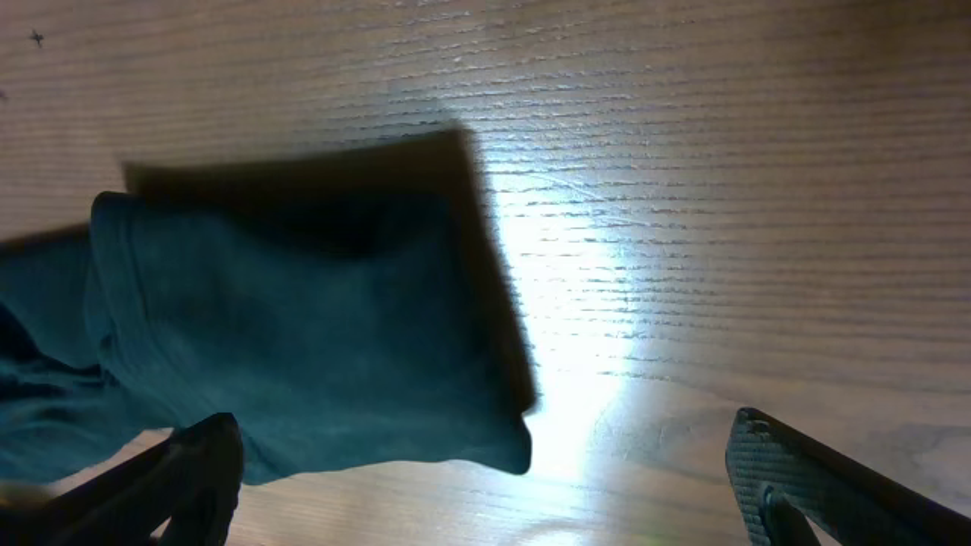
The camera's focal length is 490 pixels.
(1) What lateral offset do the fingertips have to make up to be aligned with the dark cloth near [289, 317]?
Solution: 6.4 cm to the left
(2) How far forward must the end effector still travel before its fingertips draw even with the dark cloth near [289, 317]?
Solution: ~7.0 cm
